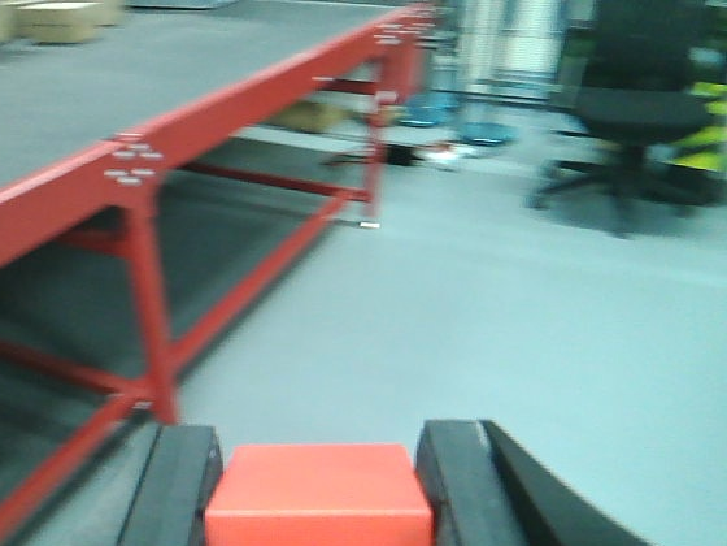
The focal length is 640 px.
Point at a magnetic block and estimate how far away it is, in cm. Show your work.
Position in the image: (318, 529)
Opposite edges: (207, 534), (430, 534)
Span in the image = 430 - 207 = 223 px
True span: about 3.4 cm
Distance from the camera = focal length * true span / span in the image = 640 * 3.4 / 223 = 9.8 cm
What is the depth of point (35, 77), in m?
1.485
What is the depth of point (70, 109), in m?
1.266
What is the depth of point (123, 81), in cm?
145.8
